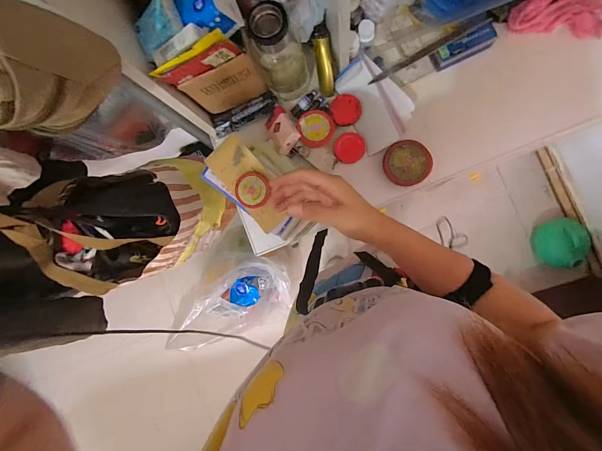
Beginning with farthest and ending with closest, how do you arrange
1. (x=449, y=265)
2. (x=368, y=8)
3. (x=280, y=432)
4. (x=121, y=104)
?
(x=121, y=104), (x=368, y=8), (x=449, y=265), (x=280, y=432)

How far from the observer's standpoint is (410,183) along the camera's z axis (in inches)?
23.50

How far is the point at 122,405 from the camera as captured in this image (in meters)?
0.95

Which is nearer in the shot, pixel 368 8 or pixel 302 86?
pixel 368 8

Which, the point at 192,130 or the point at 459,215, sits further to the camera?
the point at 459,215

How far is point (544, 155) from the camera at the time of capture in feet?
3.92

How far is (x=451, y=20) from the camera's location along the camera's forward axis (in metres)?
0.59

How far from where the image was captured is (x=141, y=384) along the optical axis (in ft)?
3.31

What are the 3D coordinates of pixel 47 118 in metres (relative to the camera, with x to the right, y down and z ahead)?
(-0.247, -0.105, 0.308)

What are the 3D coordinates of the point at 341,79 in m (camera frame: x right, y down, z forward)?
(0.081, -0.288, 0.622)

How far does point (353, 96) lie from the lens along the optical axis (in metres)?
0.62

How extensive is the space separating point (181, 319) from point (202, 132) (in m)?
0.77

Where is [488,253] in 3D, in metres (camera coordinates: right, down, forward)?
(0.752, 0.111, 1.268)

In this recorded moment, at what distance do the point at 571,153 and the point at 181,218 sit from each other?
1304mm

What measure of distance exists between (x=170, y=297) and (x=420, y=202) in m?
1.22

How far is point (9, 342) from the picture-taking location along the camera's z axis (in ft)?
2.11

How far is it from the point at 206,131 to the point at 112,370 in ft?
2.51

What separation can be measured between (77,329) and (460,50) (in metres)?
1.07

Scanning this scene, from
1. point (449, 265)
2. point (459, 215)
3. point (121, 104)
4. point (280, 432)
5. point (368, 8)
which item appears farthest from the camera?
point (459, 215)

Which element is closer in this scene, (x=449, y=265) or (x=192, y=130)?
(x=449, y=265)

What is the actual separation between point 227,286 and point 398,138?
0.81 metres

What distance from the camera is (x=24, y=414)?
25.7 cm

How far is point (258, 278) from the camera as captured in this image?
4.102 ft
